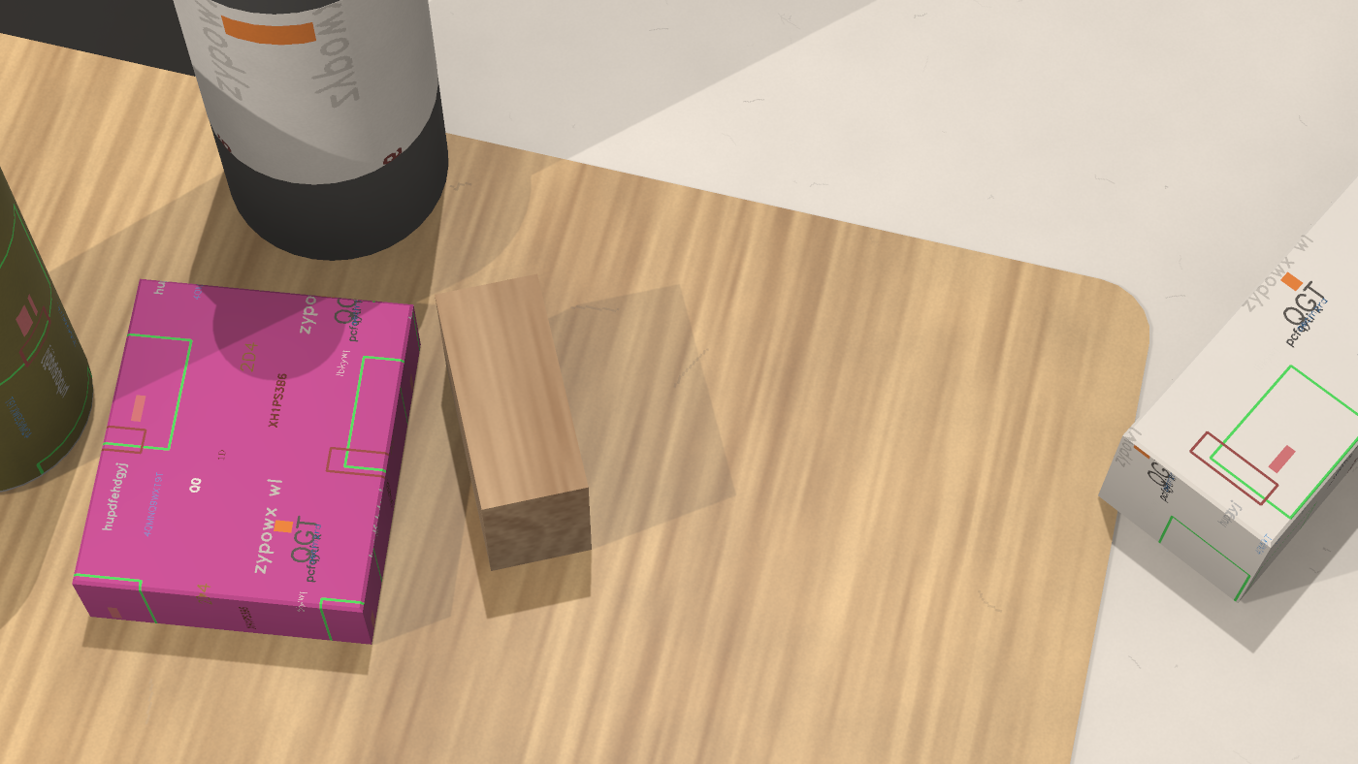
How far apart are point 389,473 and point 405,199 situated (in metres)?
0.078

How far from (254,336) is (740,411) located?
12.6 centimetres

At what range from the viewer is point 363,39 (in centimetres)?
58.0

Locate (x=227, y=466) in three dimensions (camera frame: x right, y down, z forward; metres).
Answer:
(-0.111, 0.021, 0.611)

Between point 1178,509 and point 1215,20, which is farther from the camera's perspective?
point 1215,20

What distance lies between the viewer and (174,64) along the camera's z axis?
143.2cm

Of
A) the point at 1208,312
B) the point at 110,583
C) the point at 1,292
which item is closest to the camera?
the point at 1,292

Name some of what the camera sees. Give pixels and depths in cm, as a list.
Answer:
- block [515, 422]: 60.0 cm

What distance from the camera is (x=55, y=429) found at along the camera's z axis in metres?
0.620

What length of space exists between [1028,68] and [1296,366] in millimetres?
130

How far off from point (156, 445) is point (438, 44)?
0.495 feet

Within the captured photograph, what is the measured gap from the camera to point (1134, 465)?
610 mm

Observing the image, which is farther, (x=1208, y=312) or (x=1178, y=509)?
(x=1208, y=312)

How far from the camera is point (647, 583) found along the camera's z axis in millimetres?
624

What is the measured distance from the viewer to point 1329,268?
623mm

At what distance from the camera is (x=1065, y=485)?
63.8cm

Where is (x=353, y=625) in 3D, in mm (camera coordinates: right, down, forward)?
(-79, 59, 604)

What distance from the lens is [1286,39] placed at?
0.700 metres
